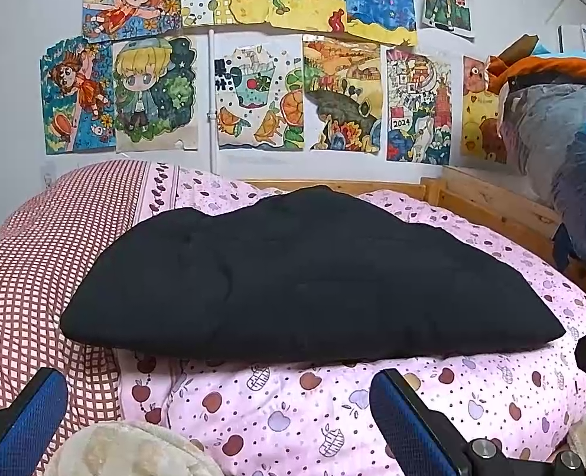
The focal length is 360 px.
The z-distance from the camera to the folded black garment at (308, 276) is 30.3 centimetres.
The 3D distance between pixel (278, 218) and the pink apple-print quilt at (313, 423) comes to 21.9 centimetres.
Of the pink apple-print quilt at (313, 423) and pixel (434, 442), the one in front from the camera's view is pixel (434, 442).
The distance from the camera to pixel (365, 369) is 30.4 centimetres.
In this image, the depth of pixel (74, 100) is roughly 91.4 centimetres.
Measured from the camera, the closer of pixel (251, 257) and pixel (201, 164) is pixel (251, 257).
The folded black garment at (308, 276) lies at a distance from pixel (365, 369) of about 9.8 centimetres.
The real-world distance between pixel (434, 442) and pixel (74, 100) is approximately 118.5 centimetres.
